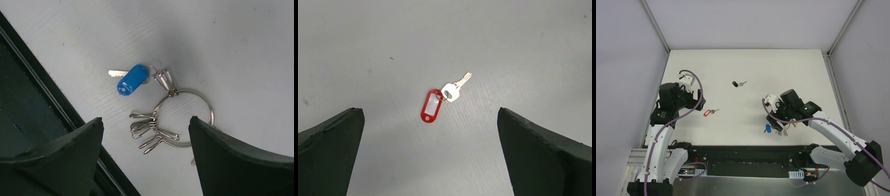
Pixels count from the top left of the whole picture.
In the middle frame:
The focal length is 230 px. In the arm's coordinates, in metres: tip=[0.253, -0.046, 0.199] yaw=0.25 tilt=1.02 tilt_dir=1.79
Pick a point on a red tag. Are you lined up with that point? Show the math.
Red tag: pixel (431, 105)
Where the gripper would land if lowered vertically: (423, 116)
Gap right in the image ≈ 0.012 m
Gap up in the image ≈ 0.015 m
Image right, in the arm's axes = (cos(yaw), sin(yaw)) = (cos(0.25), sin(0.25)) = (0.969, 0.247)
Image up, in the arm's axes = (-sin(yaw), cos(yaw)) = (-0.247, 0.969)
Move = gap right × image right + gap up × image up = 0.012 × (0.969, 0.247) + 0.015 × (-0.247, 0.969) = (0.008, 0.017) m
Target = tip + move = (0.253, -0.046) + (0.008, 0.017) = (0.261, -0.029) m
Length of the move = √(0.008² + 0.017²) = 0.019 m
Lined up (within 0.02 m)? 0.019 < 0.02, so yes
